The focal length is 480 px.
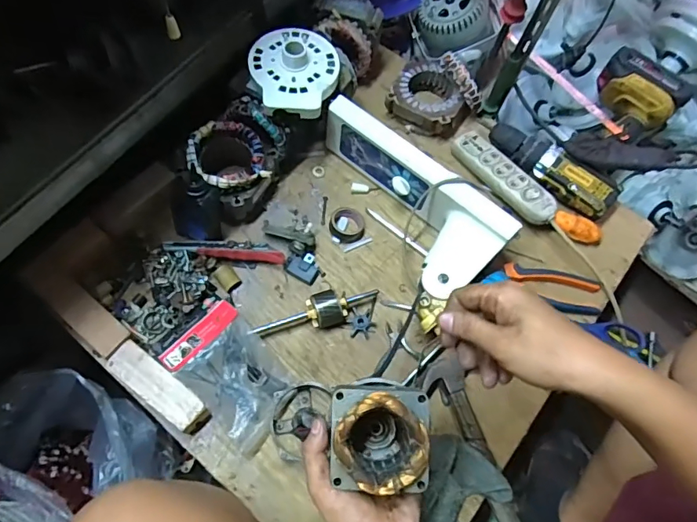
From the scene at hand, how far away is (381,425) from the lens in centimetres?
40.5

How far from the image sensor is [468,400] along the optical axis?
584 mm

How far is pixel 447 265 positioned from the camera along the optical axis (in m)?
0.584

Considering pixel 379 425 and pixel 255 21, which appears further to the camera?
pixel 255 21

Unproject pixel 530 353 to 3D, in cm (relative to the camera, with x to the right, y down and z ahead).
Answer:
(12.3, 6.3, 32.6)

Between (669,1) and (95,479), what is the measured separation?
1.016 meters

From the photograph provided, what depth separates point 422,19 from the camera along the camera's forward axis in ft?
2.597

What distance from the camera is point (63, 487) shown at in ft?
1.993

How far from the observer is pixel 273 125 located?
61.1 cm

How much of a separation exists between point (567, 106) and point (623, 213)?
0.714 feet

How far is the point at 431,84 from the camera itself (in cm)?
75.0

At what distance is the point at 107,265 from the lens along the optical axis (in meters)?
0.601

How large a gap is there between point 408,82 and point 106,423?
2.006 ft

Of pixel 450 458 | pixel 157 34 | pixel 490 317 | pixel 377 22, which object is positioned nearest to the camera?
pixel 490 317

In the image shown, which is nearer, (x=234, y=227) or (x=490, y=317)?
(x=490, y=317)

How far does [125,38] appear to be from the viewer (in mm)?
554

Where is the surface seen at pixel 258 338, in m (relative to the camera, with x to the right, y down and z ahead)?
(-0.109, 0.095, 0.572)

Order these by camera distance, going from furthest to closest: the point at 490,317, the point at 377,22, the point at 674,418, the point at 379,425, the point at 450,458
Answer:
the point at 377,22, the point at 450,458, the point at 379,425, the point at 490,317, the point at 674,418

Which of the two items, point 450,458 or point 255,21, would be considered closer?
point 450,458

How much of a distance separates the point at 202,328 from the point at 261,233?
16.0 cm

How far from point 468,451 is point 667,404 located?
290 mm

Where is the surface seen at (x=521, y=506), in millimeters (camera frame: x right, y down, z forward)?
(299, 426, 836)

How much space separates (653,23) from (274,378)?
764 mm
